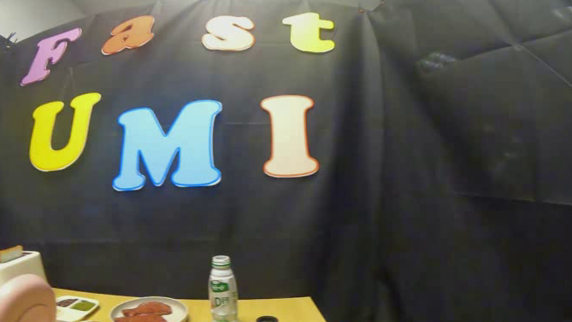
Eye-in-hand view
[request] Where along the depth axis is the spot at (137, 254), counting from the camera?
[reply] 73.4 centimetres.
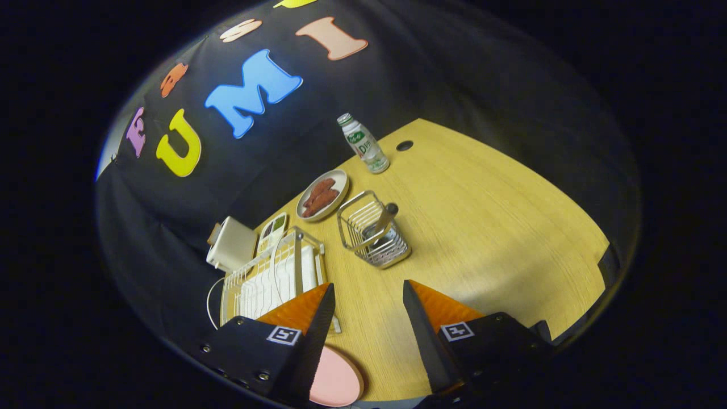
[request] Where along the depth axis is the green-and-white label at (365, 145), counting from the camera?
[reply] 43.8 centimetres.
